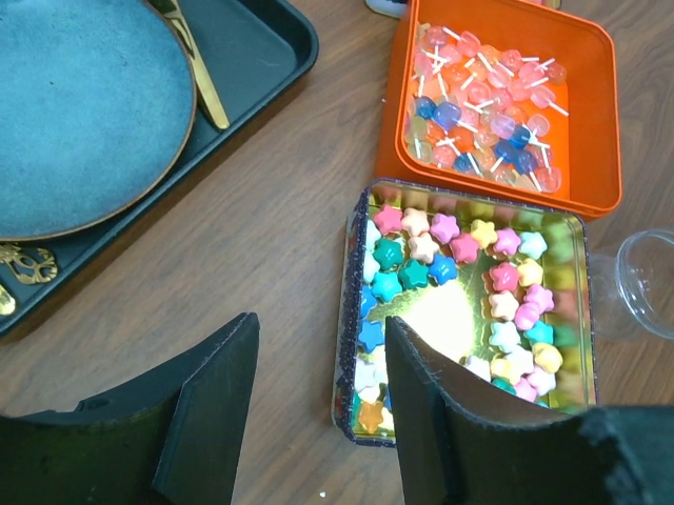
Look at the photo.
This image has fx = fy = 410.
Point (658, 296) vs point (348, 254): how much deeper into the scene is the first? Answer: Close to 6.6cm.
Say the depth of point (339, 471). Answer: 27.6cm from the camera.
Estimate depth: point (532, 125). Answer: Around 37.8cm.
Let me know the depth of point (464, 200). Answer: Estimated at 30.0cm.
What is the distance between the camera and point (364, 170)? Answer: 33.9cm from the camera.
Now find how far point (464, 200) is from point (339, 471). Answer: 20.9cm or so.
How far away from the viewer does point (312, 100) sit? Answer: I'd estimate 34.6cm.
